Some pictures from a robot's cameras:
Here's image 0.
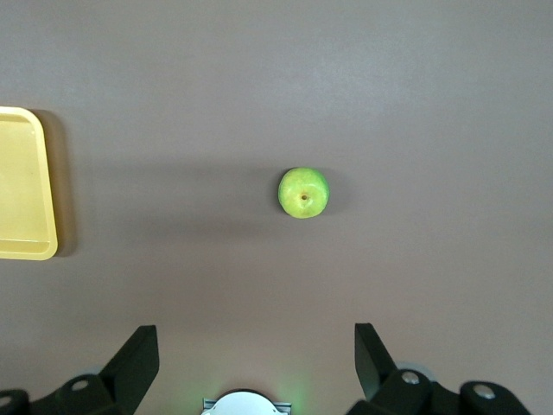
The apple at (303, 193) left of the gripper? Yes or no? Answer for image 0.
no
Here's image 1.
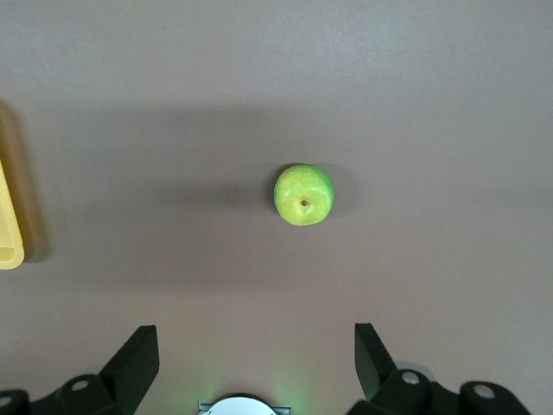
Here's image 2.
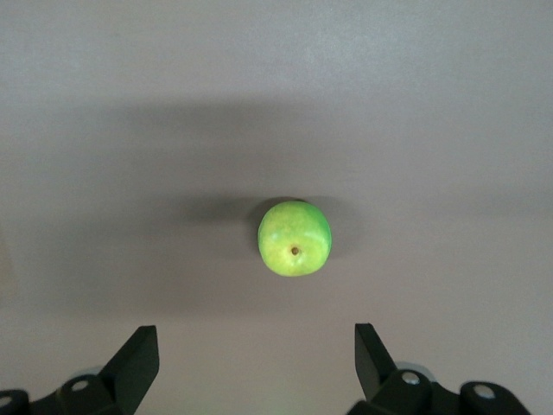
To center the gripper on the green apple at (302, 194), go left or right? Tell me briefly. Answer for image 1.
Should be right.
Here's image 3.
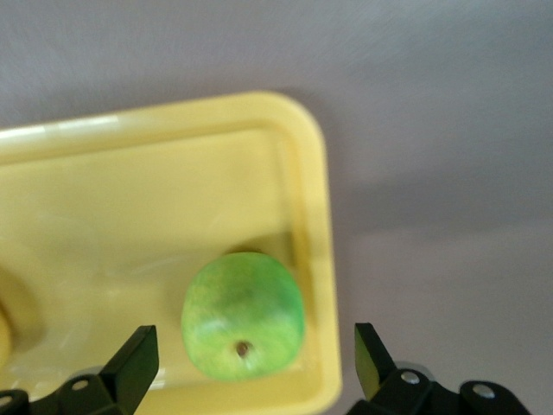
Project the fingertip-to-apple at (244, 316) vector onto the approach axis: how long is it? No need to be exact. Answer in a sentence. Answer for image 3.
I'd say 0.03 meters.
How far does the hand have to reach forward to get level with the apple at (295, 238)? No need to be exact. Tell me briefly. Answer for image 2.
0.18 meters.
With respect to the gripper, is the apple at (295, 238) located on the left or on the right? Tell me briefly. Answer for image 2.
Easy: right.
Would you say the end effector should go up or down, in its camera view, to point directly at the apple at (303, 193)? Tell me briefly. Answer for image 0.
Up, in the camera frame.
